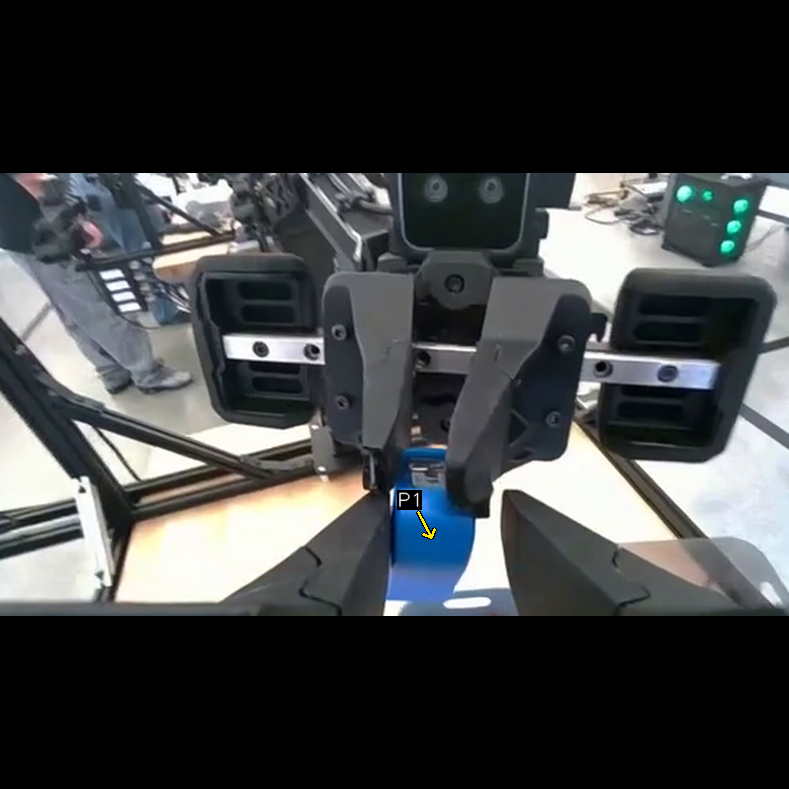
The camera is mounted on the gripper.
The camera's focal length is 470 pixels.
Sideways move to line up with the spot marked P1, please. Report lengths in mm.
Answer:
Left: 5 mm.
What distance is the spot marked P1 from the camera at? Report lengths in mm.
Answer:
Roughly 104 mm.
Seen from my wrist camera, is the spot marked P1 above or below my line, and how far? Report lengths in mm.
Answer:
Down: 3 mm.
